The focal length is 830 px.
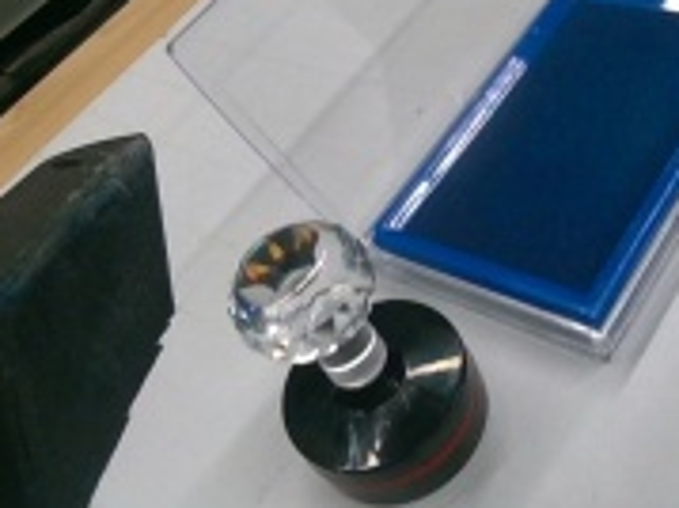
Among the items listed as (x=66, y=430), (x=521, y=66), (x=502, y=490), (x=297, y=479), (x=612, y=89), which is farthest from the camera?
(x=521, y=66)

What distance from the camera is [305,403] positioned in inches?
8.80

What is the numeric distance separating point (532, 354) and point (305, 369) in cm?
6.4

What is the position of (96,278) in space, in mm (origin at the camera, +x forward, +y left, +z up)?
(89, 25, -3)

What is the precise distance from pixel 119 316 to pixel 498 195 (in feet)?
0.580

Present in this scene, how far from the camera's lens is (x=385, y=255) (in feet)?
0.856

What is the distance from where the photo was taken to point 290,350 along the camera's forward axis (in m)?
0.183

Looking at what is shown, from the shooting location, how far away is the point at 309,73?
0.263 m

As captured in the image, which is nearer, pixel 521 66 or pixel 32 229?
pixel 32 229

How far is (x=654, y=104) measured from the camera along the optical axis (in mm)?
250

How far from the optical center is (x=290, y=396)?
229 mm

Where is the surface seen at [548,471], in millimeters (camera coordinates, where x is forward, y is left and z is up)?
(208, -54, -56)

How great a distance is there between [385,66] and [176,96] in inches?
5.66

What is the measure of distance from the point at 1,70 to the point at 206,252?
175.9 cm

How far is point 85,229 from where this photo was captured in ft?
0.285

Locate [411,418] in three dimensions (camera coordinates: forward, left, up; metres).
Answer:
(0.209, -0.019, -0.042)

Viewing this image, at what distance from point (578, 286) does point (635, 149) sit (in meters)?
0.052

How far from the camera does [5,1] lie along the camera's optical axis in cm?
164.1

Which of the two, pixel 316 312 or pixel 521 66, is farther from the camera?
pixel 521 66

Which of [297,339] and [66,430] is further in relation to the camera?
[297,339]

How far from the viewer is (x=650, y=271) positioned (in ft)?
0.727

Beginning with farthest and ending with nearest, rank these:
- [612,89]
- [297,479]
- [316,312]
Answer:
[612,89] → [297,479] → [316,312]

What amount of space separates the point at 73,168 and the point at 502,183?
0.178 m
